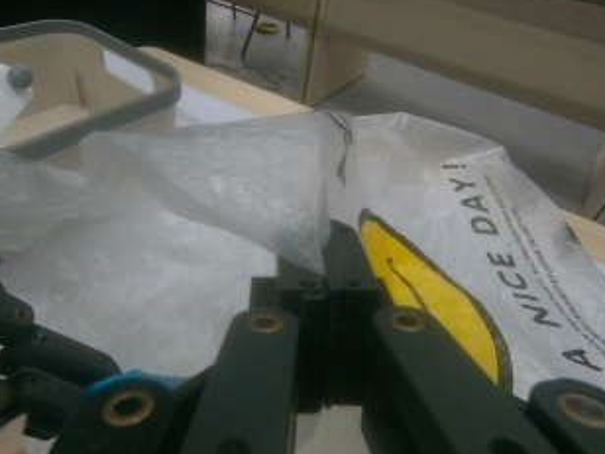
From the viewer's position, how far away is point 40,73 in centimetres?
42.5

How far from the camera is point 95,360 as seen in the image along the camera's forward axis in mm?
165

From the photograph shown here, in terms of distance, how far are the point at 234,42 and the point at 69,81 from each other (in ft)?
7.198

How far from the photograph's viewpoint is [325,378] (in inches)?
3.27

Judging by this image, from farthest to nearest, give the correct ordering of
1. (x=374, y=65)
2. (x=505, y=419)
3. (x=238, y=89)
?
(x=374, y=65), (x=238, y=89), (x=505, y=419)

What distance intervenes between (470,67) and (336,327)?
1.640 metres

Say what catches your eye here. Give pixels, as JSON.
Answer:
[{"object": "plastic bag", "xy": [488, 232]}]

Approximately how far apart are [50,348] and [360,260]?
0.124m

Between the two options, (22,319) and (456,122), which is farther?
(456,122)

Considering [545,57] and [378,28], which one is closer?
[545,57]

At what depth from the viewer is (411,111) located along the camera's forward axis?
209.5cm

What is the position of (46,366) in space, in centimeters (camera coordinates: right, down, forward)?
(-9.3, 5.1, 14.8)

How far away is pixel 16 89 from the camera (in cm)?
9.4

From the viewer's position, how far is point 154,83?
378 millimetres

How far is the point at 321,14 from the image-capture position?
1666 mm

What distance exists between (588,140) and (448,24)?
3.697ft

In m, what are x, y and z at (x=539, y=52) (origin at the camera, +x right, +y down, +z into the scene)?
(0.740, -0.549, 1.378)

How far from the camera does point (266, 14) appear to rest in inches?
69.97
